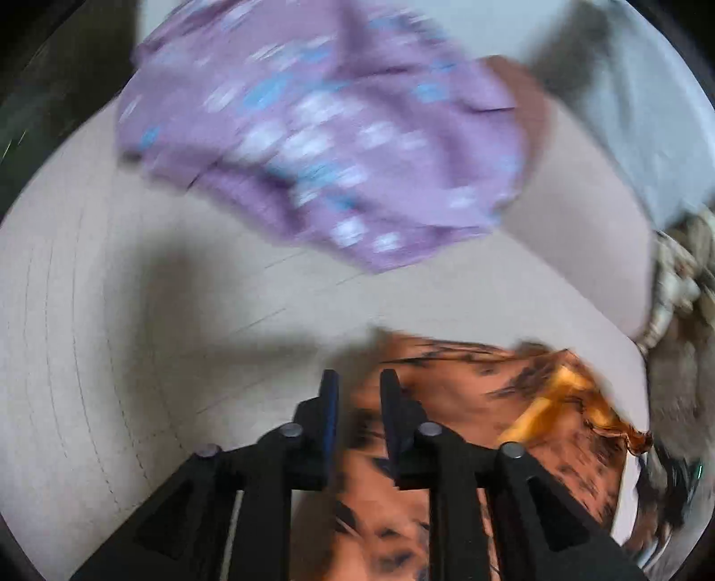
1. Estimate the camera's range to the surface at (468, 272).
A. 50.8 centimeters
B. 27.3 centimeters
B
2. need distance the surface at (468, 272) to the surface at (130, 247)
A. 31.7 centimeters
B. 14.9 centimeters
A
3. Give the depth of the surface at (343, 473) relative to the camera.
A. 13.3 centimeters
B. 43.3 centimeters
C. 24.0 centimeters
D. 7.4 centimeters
A
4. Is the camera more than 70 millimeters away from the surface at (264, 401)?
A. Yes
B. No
A
